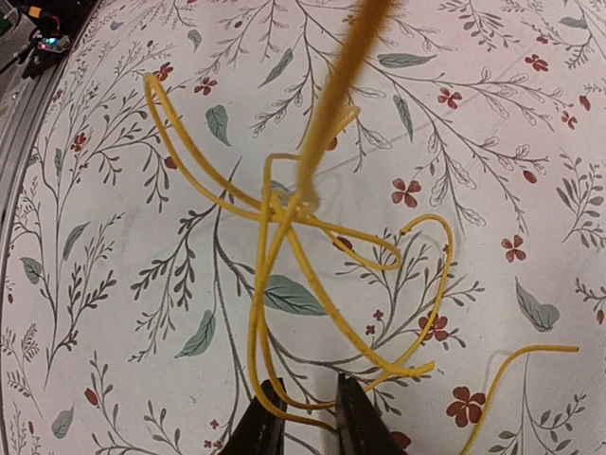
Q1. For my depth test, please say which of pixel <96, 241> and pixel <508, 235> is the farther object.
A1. pixel <96, 241>

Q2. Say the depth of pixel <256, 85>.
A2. 6.7 inches

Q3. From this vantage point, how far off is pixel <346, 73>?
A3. 6.5 inches

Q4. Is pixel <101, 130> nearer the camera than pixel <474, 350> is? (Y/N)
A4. N

